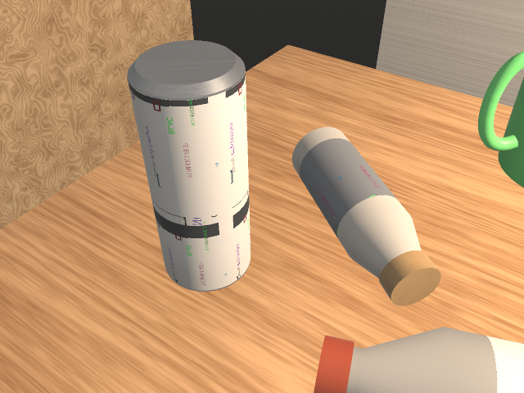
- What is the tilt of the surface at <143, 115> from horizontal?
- 90 degrees
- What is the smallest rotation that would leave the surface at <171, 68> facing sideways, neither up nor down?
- 90 degrees
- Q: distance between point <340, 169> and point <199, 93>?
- 132 mm
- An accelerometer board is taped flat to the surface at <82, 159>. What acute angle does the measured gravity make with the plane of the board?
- 0 degrees
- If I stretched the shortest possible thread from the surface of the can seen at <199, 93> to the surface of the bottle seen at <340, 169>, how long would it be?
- 50 mm
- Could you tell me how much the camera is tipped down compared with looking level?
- 41 degrees
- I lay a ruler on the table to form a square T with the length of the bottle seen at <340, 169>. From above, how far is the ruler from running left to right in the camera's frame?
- 18 degrees
